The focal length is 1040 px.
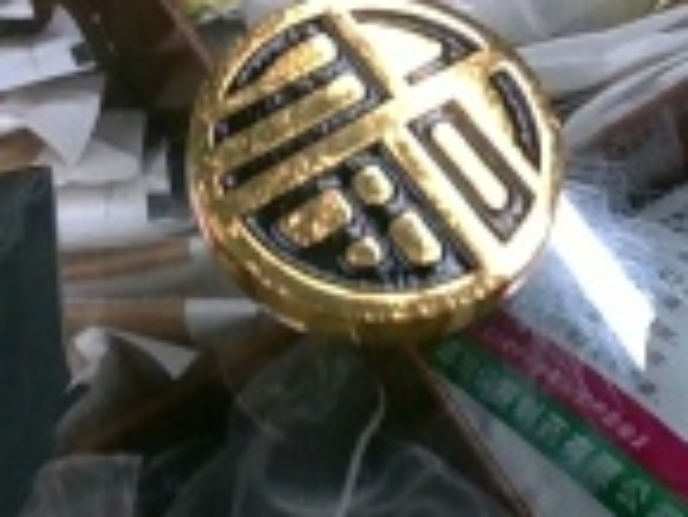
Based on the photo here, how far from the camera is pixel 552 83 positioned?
0.135 meters

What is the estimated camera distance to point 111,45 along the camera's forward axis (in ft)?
0.494

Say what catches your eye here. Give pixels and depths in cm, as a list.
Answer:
- round gold-and-black knob (372, 163): 9.0 cm

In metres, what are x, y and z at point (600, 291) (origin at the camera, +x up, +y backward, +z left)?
(-0.004, -0.149, -0.036)

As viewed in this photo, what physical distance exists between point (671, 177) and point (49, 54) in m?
0.099

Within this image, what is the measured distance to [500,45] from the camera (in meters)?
0.094

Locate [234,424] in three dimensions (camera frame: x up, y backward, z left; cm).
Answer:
(-1.8, -11.4, 1.2)

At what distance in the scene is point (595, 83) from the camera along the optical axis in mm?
134

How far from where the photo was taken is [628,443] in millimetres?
128

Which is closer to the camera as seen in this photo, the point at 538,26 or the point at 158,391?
the point at 158,391

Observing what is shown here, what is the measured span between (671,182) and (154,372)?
0.095 meters

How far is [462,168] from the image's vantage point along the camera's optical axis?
90 mm

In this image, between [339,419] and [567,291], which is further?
[567,291]

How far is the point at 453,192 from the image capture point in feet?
0.291

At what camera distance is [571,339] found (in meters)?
0.143

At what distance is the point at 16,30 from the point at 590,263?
92 mm

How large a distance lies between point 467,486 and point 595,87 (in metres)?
0.056

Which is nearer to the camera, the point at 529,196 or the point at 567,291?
the point at 529,196
